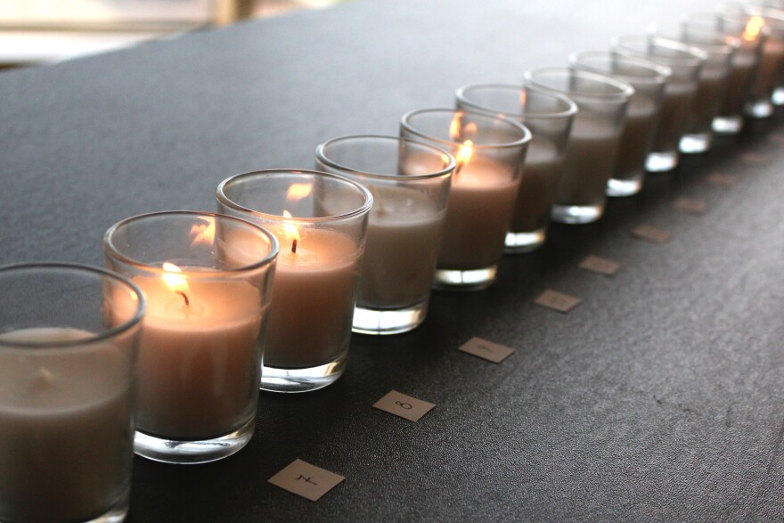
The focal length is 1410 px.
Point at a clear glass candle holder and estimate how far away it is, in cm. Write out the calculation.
Position in the image: (196, 329)
Opposite edges: (192, 213), (200, 462)
Span in the image = √((200 − 192)² + (462 − 213)²) = 249 px
Real span ≈ 7.9 cm
Distance = focal length × real span / span in the image = 1410 × 7.9 / 249 = 44.7 cm
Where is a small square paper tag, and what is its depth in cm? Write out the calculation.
Position in the image: (306, 480)
Opposite edges: (270, 478), (344, 479)
Span in the image = √((344 − 270)² + (479 − 478)²) = 74 px
Real span ≈ 2.4 cm
Distance = focal length × real span / span in the image = 1410 × 2.4 / 74 = 45.7 cm
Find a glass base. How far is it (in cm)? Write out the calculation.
Position in the image: (192, 446)
Opposite edges: (134, 452), (249, 440)
Span in the image = √((249 − 134)² + (452 − 440)²) = 116 px
Real span ≈ 3.7 cm
Distance = focal length × real span / span in the image = 1410 × 3.7 / 116 = 45.0 cm
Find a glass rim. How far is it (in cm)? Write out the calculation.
Position in the image: (191, 271)
Opposite edges: (103, 239), (278, 249)
Span in the image = √((278 − 103)² + (249 − 239)²) = 175 px
Real span ≈ 5.4 cm
Distance = focal length × real span / span in the image = 1410 × 5.4 / 175 = 43.5 cm
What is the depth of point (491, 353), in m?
0.556
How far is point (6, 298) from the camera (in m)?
0.423
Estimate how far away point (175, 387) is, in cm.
43.9
